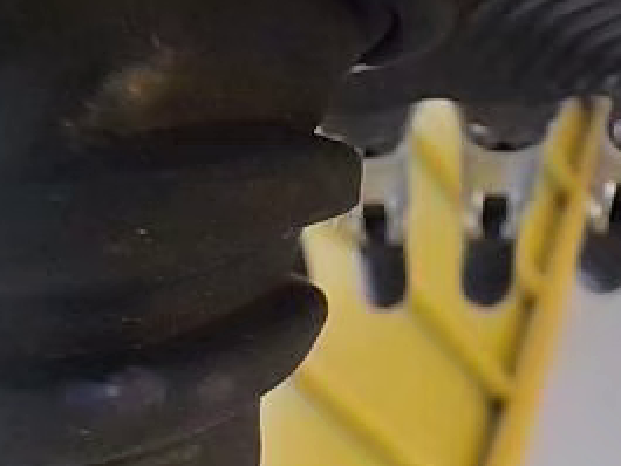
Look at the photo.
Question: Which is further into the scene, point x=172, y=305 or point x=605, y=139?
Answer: Point x=605, y=139.

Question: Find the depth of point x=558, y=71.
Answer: 9.8 centimeters.

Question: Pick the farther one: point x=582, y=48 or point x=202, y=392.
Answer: Point x=582, y=48.

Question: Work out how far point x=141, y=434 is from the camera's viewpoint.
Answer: 6.1 centimeters.

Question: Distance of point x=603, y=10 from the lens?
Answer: 8.6 centimeters.

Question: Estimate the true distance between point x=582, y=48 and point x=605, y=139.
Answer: 4.8 centimeters.

